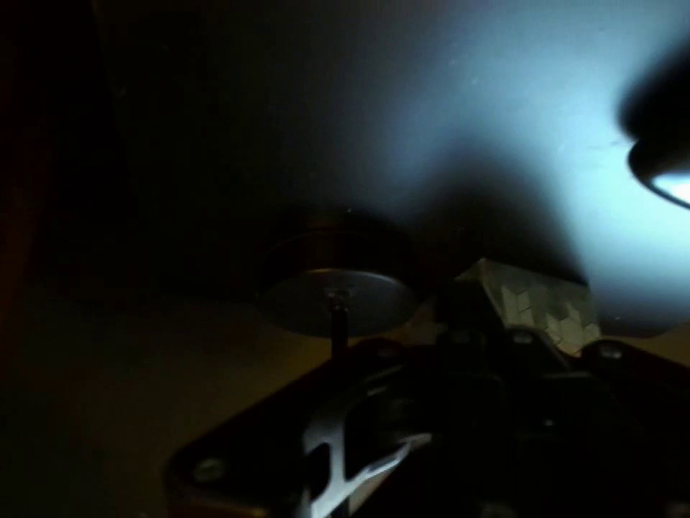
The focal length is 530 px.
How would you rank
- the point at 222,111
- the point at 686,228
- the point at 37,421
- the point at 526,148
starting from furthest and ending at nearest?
the point at 37,421 > the point at 686,228 > the point at 526,148 > the point at 222,111

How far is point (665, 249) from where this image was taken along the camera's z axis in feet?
1.204

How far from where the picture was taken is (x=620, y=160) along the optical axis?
0.943ft

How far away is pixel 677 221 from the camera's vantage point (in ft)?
1.105

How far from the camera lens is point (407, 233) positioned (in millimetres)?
352

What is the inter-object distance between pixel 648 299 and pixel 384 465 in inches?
15.96

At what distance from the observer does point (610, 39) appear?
0.223 meters

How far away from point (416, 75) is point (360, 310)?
19.0 cm

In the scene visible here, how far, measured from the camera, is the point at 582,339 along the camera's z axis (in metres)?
0.394

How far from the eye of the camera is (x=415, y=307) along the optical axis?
1.283 feet

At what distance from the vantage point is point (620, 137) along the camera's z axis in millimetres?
271

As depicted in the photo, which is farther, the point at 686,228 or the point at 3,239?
the point at 686,228

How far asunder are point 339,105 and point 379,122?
0.023 metres

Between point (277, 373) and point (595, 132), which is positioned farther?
point (277, 373)

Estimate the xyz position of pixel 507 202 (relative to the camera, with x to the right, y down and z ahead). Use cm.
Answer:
(10.0, -3.5, 32.2)

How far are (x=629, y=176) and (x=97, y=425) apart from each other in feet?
1.523

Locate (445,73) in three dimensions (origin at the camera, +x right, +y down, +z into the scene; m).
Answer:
(0.046, -0.084, 0.237)

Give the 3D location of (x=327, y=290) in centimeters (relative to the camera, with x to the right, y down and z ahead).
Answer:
(-1.2, 2.1, 36.1)

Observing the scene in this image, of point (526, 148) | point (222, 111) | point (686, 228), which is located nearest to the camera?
point (222, 111)

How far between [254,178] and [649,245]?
0.274m

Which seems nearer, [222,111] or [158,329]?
[222,111]

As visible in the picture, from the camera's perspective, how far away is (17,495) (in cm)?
44.6

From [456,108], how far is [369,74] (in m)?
0.047
